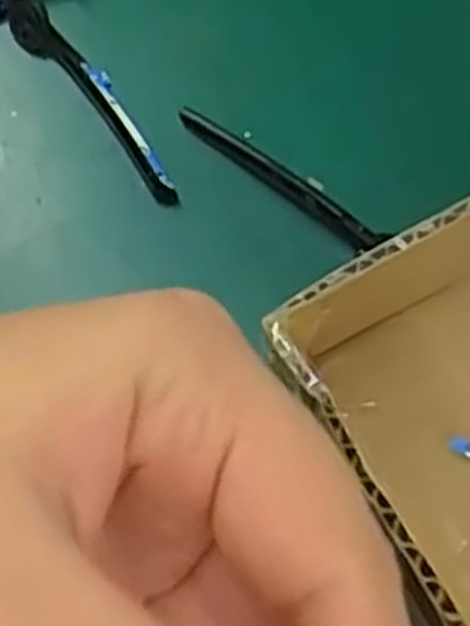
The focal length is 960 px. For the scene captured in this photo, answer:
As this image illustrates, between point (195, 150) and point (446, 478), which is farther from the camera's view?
point (195, 150)

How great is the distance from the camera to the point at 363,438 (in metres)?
0.228

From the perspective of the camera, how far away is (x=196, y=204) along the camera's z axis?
25.2 centimetres

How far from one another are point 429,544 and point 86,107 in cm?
14.3

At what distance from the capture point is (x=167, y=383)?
0.428ft

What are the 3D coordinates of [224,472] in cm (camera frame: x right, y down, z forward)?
(-0.2, 2.1, 13.1)

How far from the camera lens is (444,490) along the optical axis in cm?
22.5

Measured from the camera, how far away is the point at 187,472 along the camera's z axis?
0.432 feet

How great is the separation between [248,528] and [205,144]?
0.145 m

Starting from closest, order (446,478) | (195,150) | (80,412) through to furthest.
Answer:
(80,412), (446,478), (195,150)

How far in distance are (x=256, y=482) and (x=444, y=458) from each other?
0.353 feet

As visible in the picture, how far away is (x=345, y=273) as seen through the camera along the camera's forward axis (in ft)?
0.635

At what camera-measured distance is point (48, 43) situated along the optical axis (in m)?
0.264

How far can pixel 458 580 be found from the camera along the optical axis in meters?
0.219

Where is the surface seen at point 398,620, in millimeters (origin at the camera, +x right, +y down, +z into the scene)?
(21, 39, 129)

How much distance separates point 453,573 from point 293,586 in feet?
0.332

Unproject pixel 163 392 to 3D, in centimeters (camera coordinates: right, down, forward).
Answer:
(-1.0, 1.1, 13.0)

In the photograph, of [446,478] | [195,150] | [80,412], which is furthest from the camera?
[195,150]

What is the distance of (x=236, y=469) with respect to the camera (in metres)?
0.130

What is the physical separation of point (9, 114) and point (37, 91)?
10mm

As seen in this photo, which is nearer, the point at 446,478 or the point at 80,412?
the point at 80,412

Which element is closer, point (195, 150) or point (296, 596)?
point (296, 596)
